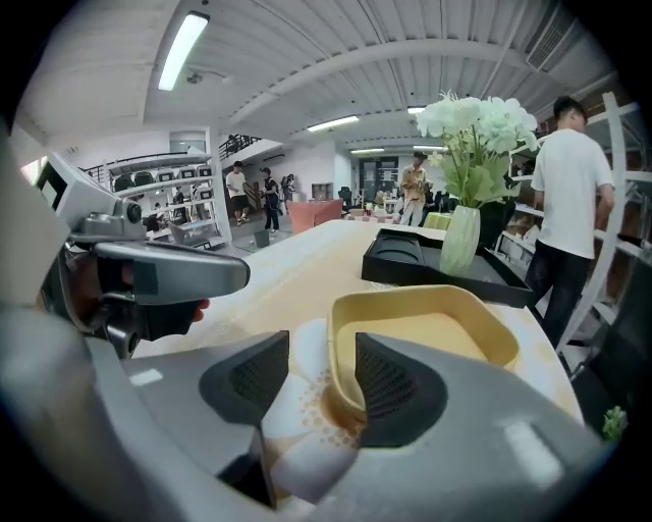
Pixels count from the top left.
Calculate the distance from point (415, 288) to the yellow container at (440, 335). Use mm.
63 mm

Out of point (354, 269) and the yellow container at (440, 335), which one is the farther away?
point (354, 269)

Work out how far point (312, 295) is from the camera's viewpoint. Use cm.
22.7 cm

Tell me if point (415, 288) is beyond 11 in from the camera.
no

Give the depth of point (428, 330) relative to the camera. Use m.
0.146 m

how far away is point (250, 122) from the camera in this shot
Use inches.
112.4 in

